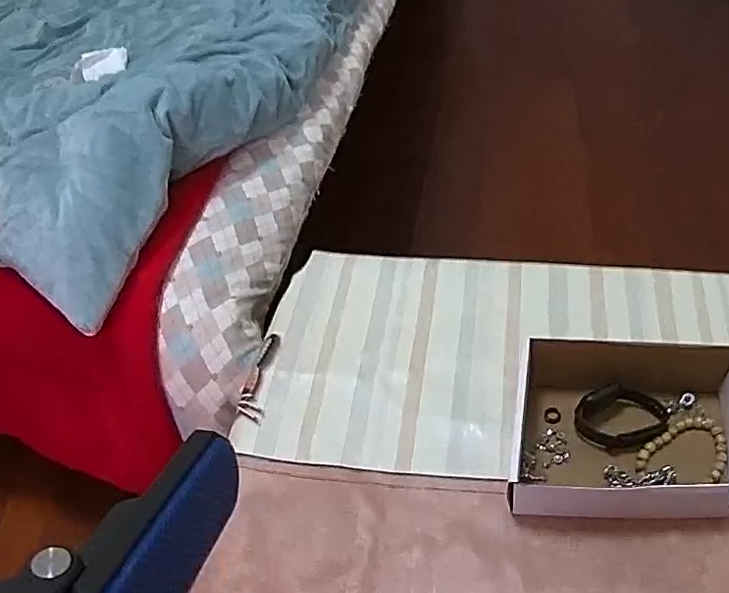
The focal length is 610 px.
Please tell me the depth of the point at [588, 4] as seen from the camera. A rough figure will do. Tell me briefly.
Maybe 1851 mm.

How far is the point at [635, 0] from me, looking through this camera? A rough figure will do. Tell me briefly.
Depth: 1850 mm.

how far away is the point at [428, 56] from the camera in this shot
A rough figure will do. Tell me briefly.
That's 1733 mm.

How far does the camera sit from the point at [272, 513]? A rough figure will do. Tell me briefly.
That's 468 mm.

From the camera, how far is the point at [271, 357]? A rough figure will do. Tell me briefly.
Somewhere near 567 mm.

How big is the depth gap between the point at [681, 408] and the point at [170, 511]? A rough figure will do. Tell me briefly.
The gap is 356 mm.

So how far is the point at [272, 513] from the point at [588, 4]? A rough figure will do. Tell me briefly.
I get 2026 mm.

